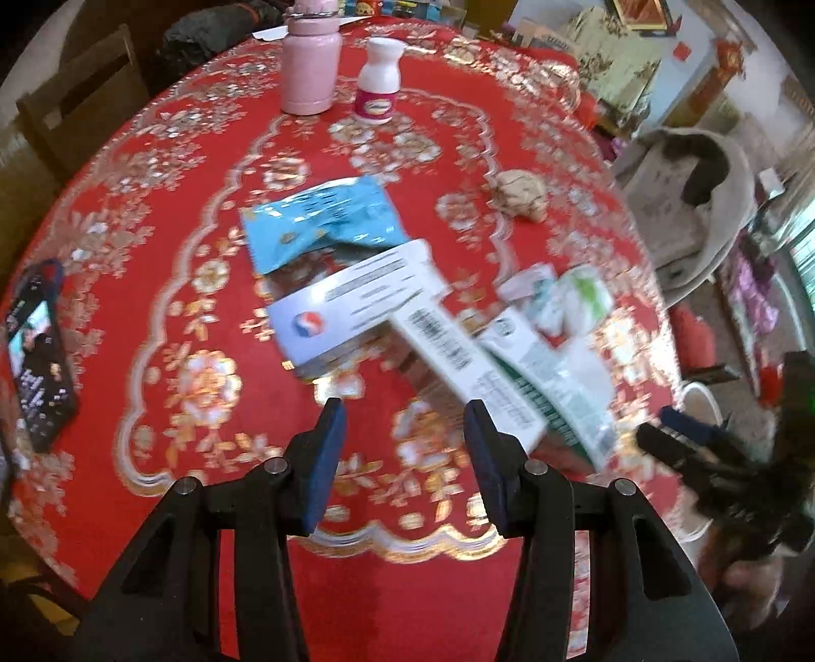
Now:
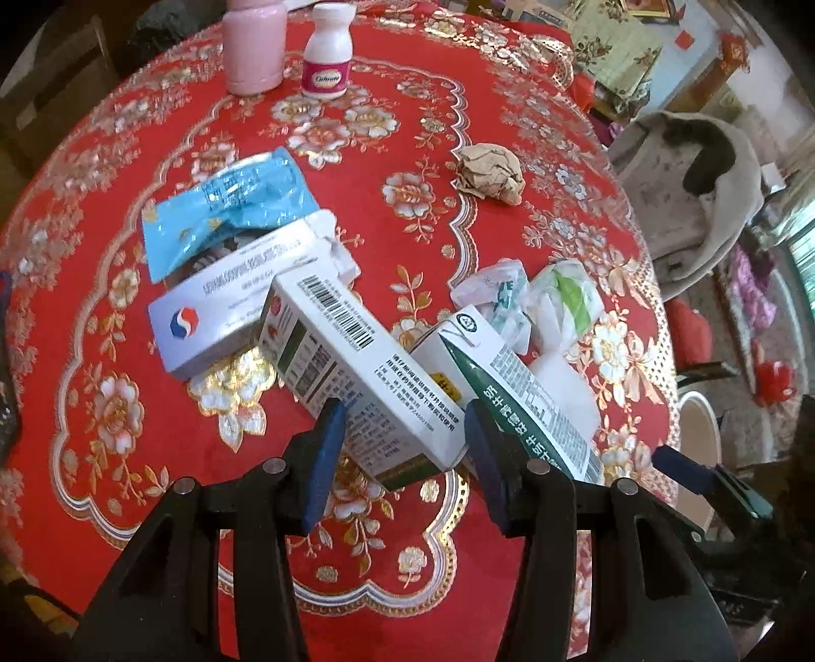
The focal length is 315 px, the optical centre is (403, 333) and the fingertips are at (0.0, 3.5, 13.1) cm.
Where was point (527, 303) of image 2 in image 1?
[556, 297]
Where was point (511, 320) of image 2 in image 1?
[547, 308]
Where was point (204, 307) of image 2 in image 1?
[327, 312]
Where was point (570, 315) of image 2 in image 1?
[587, 309]
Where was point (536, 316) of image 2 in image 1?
[564, 306]
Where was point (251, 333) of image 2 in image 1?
[373, 334]
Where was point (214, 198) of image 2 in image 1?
[314, 211]
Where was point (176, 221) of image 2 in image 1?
[279, 226]
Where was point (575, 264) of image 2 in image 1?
[589, 269]
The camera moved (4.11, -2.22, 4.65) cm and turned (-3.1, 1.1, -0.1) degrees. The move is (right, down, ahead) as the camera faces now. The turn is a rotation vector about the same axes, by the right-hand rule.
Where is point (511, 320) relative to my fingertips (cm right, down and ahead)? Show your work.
Match in image 1: (547, 308)
Lens distortion: too large to triangulate
Depth ≈ 16.5 cm
Right of the camera ≈ 5.9 cm
Down from the camera ≈ -0.7 cm
Offset = (right, down, depth) - fingertips = (5.9, -0.7, 16.5) - (0.0, 3.5, 13.1) = (5.9, -4.2, 3.4) cm
If I closed now, would that point be between the fingertips? no
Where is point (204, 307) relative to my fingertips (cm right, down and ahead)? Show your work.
Match in image 1: (327, 312)
Lens distortion: too large to triangulate
Depth ≈ 13.9 cm
Right of the camera ≈ -10.3 cm
Down from the camera ≈ -1.3 cm
Offset = (right, down, depth) - fingertips = (-10.3, -1.3, 13.9) - (0.0, 3.5, 13.1) = (-10.3, -4.8, 0.8) cm
If I closed now, would that point be between the fingertips? no
